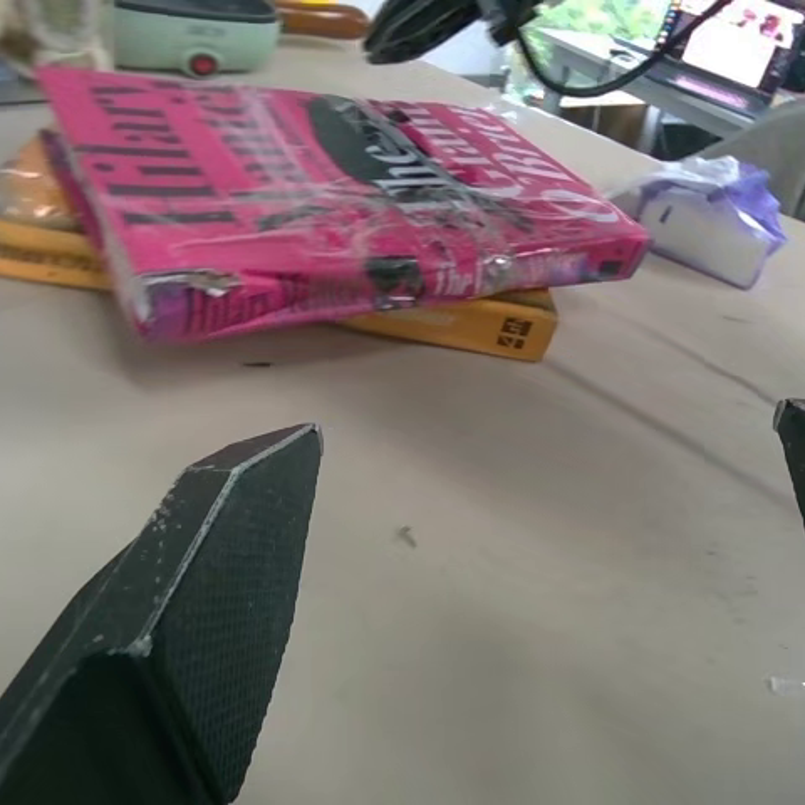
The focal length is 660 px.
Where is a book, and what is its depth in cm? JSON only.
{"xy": [242, 208], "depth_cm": 22.4}
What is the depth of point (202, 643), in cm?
6.2
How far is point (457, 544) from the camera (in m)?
0.20
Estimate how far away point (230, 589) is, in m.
0.07
